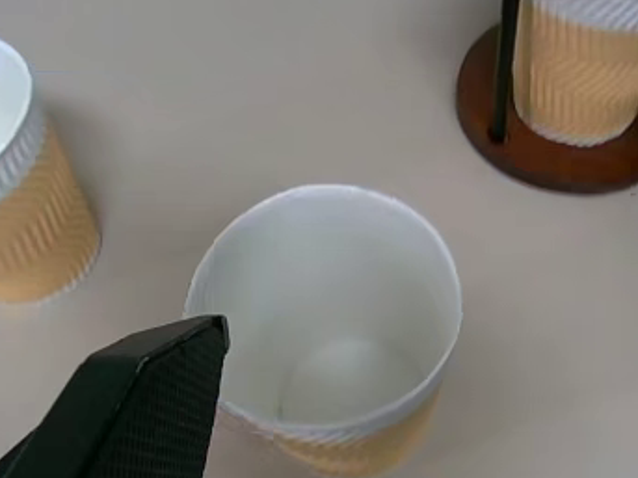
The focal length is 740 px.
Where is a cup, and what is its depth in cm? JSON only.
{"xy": [332, 281], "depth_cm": 24.1}
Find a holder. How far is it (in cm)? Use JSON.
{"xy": [609, 166], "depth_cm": 30.8}
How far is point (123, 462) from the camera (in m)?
0.070
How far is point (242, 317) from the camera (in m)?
0.222
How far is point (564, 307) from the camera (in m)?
0.287
